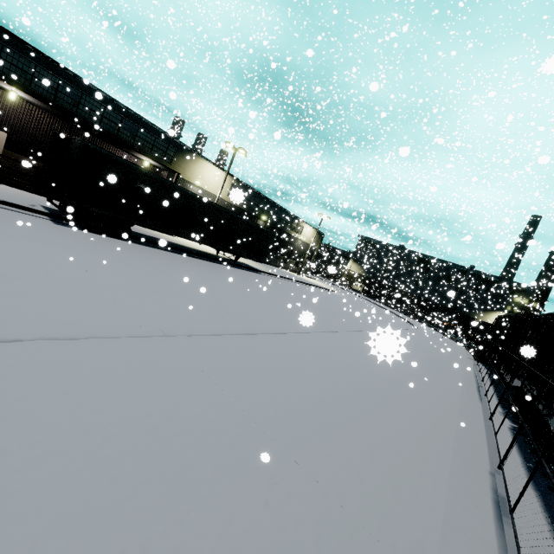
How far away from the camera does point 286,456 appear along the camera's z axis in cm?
360

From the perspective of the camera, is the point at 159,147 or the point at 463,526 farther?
the point at 159,147

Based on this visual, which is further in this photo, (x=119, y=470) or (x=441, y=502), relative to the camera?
(x=441, y=502)

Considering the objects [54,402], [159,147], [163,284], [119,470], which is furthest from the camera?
[159,147]

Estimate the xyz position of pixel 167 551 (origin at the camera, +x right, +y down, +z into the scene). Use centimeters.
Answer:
(-83, 209, 211)

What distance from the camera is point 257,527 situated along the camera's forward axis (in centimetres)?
257

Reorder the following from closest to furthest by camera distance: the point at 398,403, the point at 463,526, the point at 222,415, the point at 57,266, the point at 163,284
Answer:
the point at 222,415
the point at 463,526
the point at 398,403
the point at 57,266
the point at 163,284

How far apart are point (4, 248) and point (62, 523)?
26.5ft

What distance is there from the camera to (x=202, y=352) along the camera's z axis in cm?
545

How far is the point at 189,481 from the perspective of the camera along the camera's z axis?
2734 mm

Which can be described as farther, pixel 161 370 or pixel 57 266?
pixel 57 266

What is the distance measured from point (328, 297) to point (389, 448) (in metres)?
24.6

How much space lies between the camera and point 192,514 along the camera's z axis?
96.6 inches

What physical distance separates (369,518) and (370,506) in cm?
19

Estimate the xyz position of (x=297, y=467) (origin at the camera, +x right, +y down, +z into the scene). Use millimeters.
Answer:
(257, 2410, 3498)

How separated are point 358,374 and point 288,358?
2.41 metres

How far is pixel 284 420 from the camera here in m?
4.36

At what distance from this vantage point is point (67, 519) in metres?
2.06

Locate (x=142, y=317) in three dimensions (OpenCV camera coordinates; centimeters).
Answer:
(-321, 96, 660)

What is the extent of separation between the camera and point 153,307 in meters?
7.44

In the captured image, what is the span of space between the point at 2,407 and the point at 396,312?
51853 millimetres

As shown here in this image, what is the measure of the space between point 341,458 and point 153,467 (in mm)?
2623

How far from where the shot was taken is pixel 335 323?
632 inches
